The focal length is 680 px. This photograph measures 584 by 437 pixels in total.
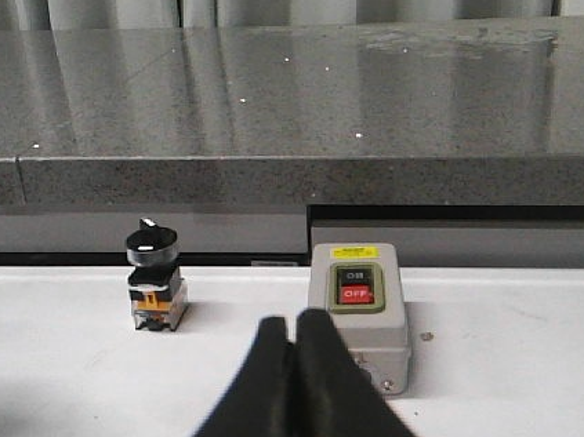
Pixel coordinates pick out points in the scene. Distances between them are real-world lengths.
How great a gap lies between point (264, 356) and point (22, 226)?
1.676ft

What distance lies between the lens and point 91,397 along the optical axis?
416 mm

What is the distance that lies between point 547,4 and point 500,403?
823 millimetres

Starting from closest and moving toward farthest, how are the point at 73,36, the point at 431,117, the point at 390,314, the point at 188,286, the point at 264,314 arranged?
the point at 390,314
the point at 264,314
the point at 188,286
the point at 431,117
the point at 73,36

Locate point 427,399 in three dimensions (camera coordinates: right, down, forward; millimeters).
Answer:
(78, 104, 401)

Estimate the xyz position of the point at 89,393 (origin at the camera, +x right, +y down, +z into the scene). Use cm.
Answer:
(-12.3, 10.5, 41.9)

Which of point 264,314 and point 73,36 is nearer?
point 264,314

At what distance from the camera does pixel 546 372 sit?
418 mm

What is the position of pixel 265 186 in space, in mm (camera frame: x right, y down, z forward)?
(-20, -24, 512)

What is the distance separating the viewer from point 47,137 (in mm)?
569

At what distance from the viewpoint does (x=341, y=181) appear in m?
0.504

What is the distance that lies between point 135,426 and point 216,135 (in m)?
0.250

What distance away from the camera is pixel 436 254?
0.536m

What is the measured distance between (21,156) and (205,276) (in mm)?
170

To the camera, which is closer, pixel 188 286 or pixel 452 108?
pixel 188 286

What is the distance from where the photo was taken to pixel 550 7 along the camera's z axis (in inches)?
41.00

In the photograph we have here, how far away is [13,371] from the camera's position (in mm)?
442

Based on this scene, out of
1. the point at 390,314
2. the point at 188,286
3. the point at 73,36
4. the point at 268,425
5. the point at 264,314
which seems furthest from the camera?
the point at 73,36

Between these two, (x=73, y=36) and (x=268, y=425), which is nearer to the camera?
(x=268, y=425)

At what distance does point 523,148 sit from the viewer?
0.497 m

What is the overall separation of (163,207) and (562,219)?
12.00 inches

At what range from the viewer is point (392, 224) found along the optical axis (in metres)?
0.529

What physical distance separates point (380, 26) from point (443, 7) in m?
0.123
